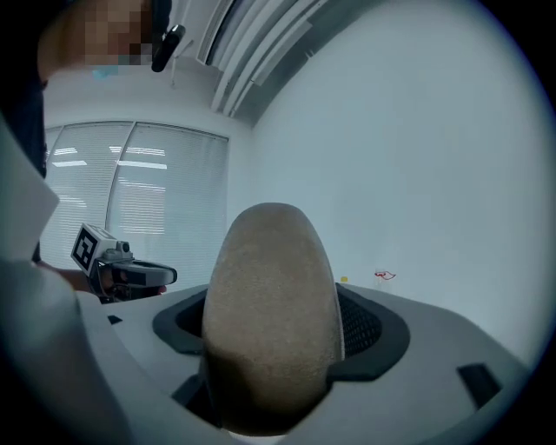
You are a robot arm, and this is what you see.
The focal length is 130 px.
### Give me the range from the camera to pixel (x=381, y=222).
16.5 in

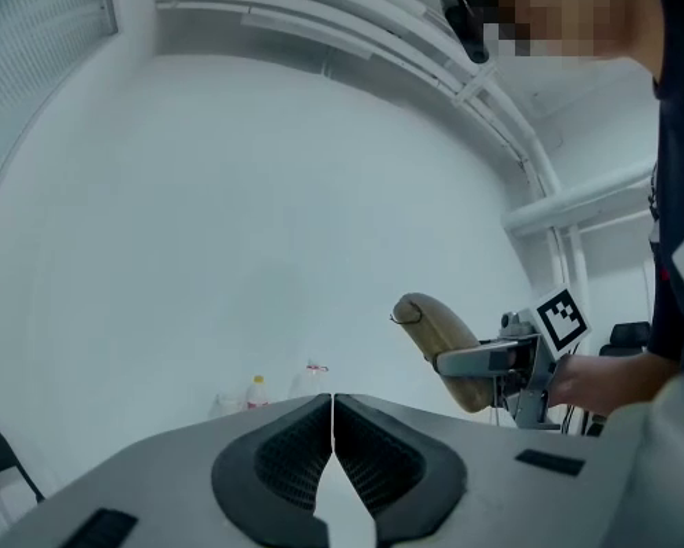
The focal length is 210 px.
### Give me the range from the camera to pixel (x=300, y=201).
31.6 in

